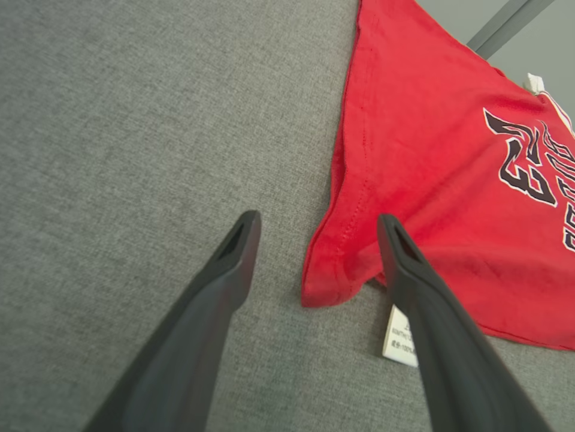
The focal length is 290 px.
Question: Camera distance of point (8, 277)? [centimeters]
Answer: 9.5 centimeters

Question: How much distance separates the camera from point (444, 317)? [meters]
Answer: 0.067 meters

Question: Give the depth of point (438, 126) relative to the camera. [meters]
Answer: 0.199 meters

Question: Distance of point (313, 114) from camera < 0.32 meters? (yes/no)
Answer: Yes

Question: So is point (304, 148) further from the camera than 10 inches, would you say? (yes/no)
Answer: No

